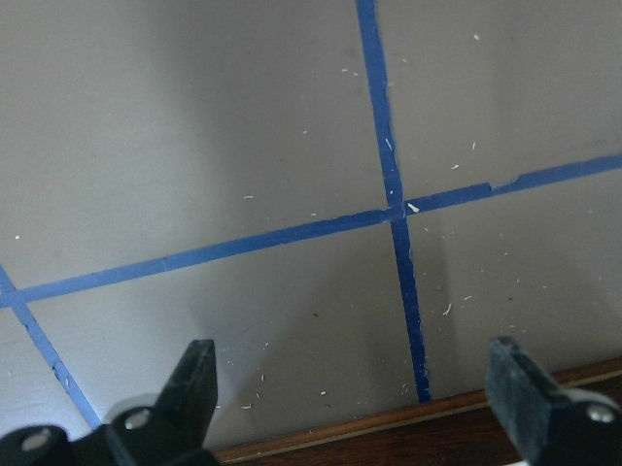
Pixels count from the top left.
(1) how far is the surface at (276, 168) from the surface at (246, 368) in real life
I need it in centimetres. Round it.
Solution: around 15 centimetres
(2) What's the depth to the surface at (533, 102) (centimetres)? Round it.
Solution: around 24 centimetres
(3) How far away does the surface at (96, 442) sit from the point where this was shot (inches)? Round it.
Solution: around 4 inches
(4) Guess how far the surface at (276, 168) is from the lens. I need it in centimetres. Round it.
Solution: around 25 centimetres
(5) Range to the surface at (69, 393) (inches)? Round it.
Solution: around 12 inches
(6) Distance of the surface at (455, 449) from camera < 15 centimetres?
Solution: nope
